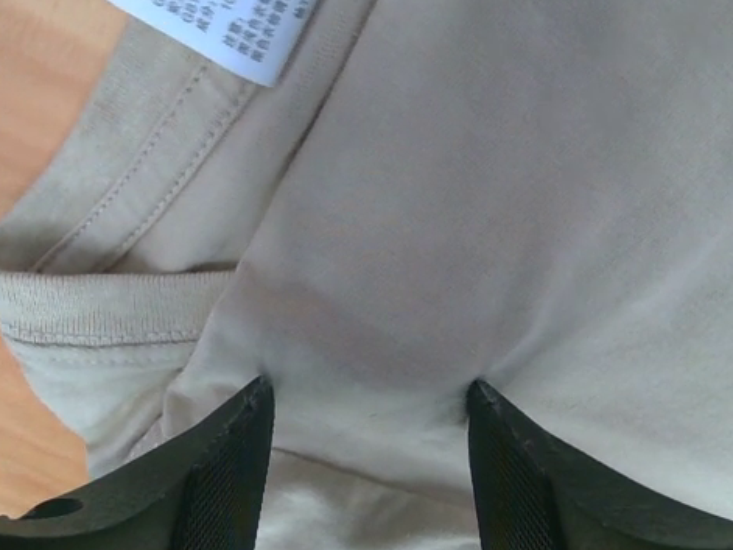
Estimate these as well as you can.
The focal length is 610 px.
camera range to the spot at <316, 181> = 0.124 metres
true distance the spot at <162, 281> to the spot at <179, 256> = 0.007 metres
farther one between the spot at <372, 446> and the spot at <39, 229> = The spot at <372, 446>
